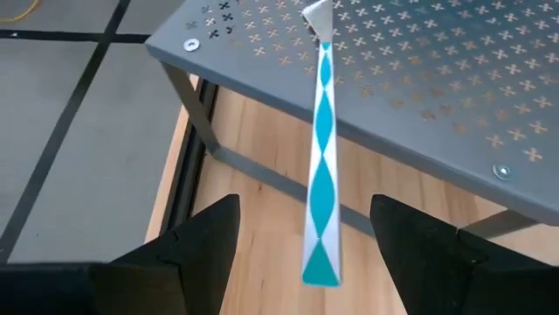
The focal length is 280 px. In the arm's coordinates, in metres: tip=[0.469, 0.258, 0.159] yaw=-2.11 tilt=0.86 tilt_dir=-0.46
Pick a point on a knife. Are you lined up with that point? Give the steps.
Knife: pixel (322, 176)
Where the gripper would land if lowered straight down: (308, 209)
Error right in the image ≈ 0.006 m
Error up in the image ≈ 0.013 m
Image right, in the arm's axes = (cos(yaw), sin(yaw)) = (cos(-2.11), sin(-2.11)) = (-0.513, -0.858)
Image up, in the arm's axes = (-sin(yaw), cos(yaw)) = (0.858, -0.513)
Move = error right × image right + error up × image up = 0.006 × (-0.513, -0.858) + 0.013 × (0.858, -0.513) = (0.008, -0.012) m
Target = tip + move = (0.469, 0.258) + (0.008, -0.012) = (0.477, 0.246) m
Distance to move = √(0.008² + (-0.012)²) = 0.014 m
Lined up (within 0.02 m)? 0.014 < 0.02, so yes
